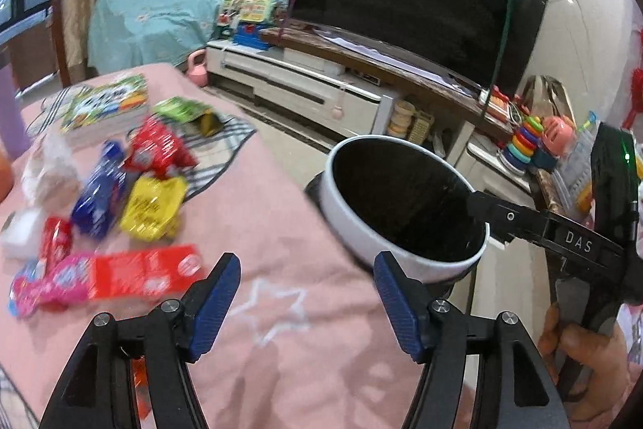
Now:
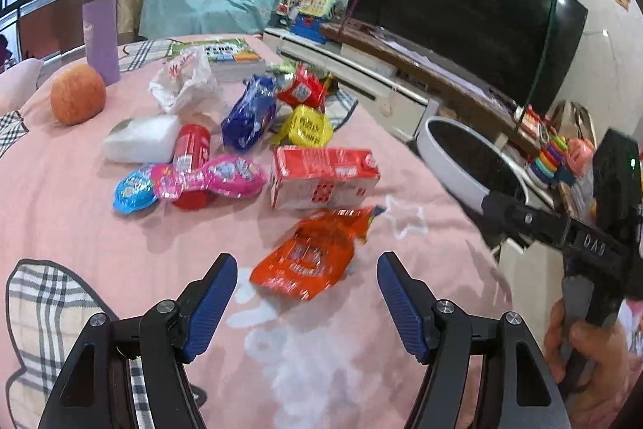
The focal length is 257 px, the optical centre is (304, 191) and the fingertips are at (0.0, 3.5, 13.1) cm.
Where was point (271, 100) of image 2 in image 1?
[115, 175]
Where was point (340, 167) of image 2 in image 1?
[152, 278]
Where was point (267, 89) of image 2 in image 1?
[112, 162]
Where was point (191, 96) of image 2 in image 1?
[48, 184]
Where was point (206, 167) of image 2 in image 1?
[53, 274]
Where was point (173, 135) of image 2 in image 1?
[37, 232]
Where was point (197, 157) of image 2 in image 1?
[50, 260]
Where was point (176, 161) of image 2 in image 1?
[37, 265]
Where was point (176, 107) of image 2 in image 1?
[38, 198]
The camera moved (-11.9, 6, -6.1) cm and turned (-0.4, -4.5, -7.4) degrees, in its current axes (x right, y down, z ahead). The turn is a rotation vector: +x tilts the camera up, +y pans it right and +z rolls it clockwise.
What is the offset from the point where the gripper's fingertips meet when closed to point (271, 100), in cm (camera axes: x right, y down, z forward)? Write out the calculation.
In image 1: (115, 175)
Lens distortion: too large to triangulate
Estimated depth ≈ 25.9 cm
Right of the camera ≈ -3.5 cm
Down from the camera ≈ -9.6 cm
Offset = (right, down, depth) − fingertips = (-3.5, -9.6, 25.9) − (0.0, 3.5, 13.1) = (-3.5, -13.1, 12.8) cm
Is that point where the fingertips would close? no
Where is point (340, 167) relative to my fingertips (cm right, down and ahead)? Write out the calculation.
In image 1: (152, 278)
Lens distortion: too large to triangulate
Estimated depth ≈ 19.9 cm
Right of the camera = (x − centre x) × depth / focal length = (340 − 304) × 19.9 / 257 = 2.8 cm
Down from the camera = (y − centre y) × depth / focal length = (167 − 191) × 19.9 / 257 = -1.9 cm
Offset = (right, down, depth) − fingertips = (2.8, -1.9, 19.9) − (0.0, 3.5, 13.1) = (2.8, -5.4, 6.8) cm
Is that point where the fingertips would close? no
